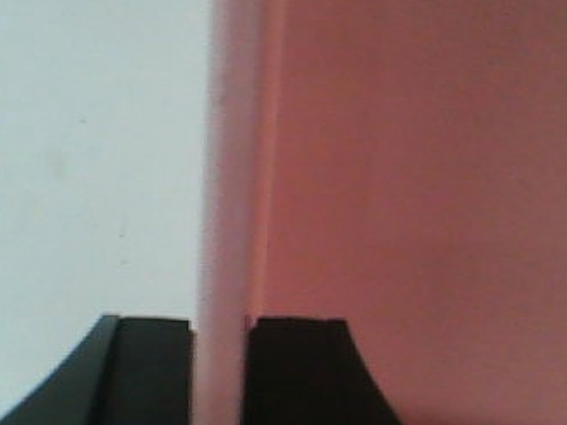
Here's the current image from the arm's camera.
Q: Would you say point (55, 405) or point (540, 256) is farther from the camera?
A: point (540, 256)
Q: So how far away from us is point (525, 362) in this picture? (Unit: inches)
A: 8.0
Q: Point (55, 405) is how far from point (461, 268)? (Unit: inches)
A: 4.9
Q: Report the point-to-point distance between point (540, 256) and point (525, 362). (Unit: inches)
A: 1.0
